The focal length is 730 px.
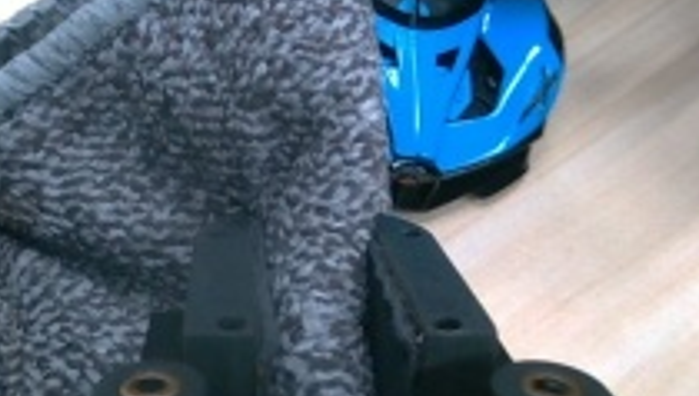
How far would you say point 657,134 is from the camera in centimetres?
19.8

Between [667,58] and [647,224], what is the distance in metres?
0.058

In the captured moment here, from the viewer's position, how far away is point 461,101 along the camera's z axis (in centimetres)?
15.8

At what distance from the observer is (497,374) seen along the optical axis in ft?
0.224

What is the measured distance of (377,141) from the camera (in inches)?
3.73

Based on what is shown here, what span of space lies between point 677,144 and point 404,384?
15.3 cm

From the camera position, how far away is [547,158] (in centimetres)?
18.2

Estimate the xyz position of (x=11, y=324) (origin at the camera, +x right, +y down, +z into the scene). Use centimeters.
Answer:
(-4.5, 1.7, 9.0)

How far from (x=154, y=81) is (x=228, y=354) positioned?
39 millimetres

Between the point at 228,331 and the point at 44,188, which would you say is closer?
the point at 228,331

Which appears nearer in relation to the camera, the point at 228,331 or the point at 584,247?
the point at 228,331

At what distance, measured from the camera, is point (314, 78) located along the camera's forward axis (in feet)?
0.297

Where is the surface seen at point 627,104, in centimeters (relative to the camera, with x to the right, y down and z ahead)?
(7.0, -2.4, 20.0)

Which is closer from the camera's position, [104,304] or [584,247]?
[104,304]

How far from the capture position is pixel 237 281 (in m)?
0.077

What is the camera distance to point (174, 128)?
0.091 metres
